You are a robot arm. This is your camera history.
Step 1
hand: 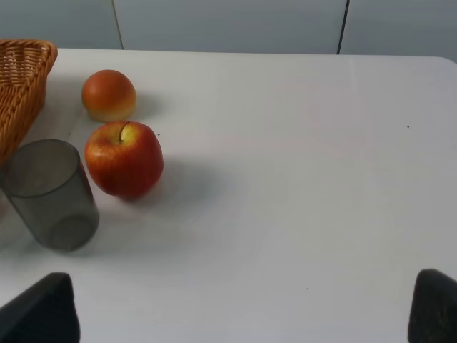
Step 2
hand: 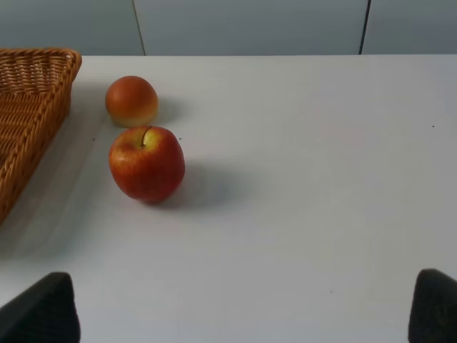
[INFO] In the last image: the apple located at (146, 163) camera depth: 42.5 centimetres
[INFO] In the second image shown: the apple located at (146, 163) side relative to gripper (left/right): left
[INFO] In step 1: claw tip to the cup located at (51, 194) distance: 27.7 centimetres
